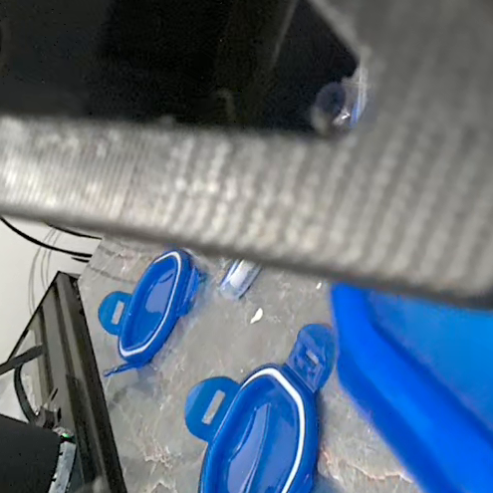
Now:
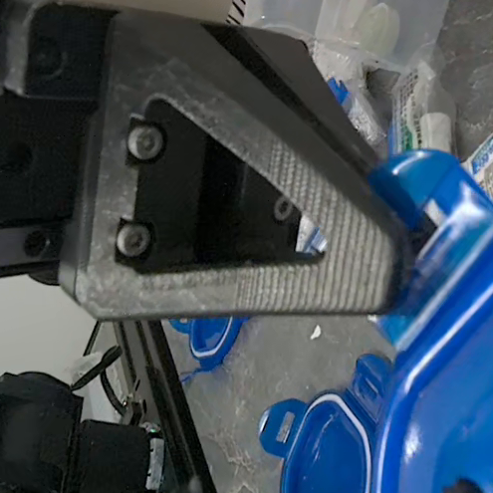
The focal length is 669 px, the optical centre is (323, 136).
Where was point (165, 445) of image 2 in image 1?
[77, 451]
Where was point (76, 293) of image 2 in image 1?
moved
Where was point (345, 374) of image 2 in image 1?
[284, 351]
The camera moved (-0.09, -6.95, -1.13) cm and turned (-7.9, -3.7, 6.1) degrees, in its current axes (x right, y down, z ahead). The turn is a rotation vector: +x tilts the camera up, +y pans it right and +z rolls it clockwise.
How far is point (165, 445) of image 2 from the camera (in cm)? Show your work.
Match in image 1: (77, 451)
Lens distortion: small, but non-square pixels can throw off triangulation
Estimated depth ≈ 53.0 cm
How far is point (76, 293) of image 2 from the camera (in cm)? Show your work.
Match in image 1: it moved, so can't triangulate
Estimated depth ≈ 14.6 cm
